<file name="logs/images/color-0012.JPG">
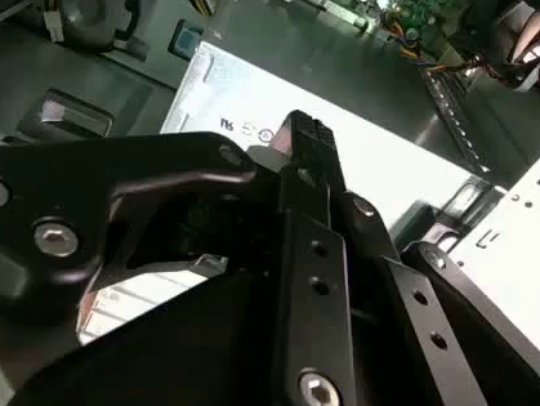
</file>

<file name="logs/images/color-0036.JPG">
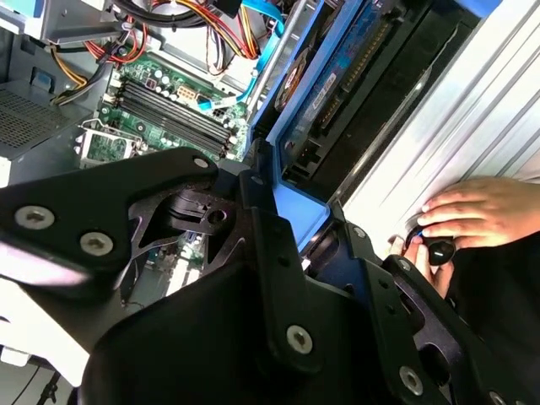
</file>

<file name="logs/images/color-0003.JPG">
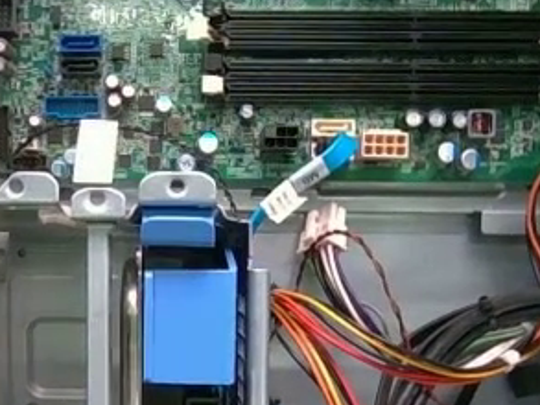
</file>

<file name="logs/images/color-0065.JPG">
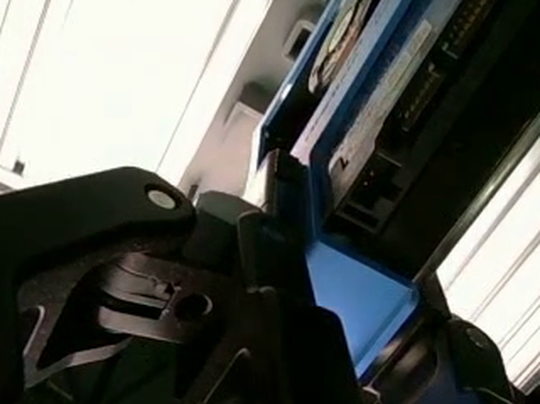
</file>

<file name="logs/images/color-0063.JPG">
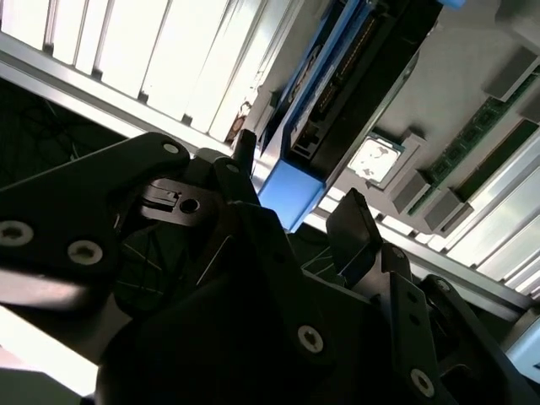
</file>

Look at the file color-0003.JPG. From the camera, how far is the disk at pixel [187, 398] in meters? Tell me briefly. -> About 0.17 m from the camera.
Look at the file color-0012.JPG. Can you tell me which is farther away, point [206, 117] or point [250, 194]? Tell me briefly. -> Looks like point [206, 117].
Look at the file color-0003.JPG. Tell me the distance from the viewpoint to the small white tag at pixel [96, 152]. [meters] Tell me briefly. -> Around 0.24 m.
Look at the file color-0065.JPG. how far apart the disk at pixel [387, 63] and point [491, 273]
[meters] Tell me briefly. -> Around 0.46 m, point to point.
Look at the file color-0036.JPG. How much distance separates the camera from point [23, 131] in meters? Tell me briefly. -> Maybe 0.31 m.
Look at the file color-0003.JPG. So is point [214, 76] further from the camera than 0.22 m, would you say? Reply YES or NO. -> YES
